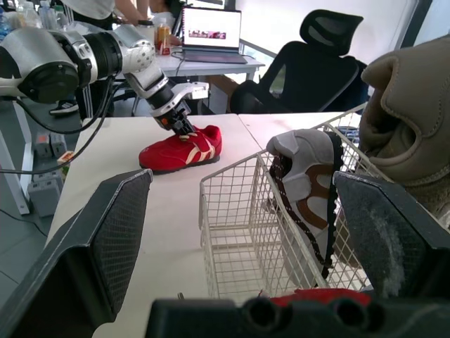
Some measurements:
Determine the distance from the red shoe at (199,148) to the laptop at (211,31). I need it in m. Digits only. 1.272
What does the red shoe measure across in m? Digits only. 0.063
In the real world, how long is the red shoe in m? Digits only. 0.161
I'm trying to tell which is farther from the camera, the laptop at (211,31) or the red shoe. laptop
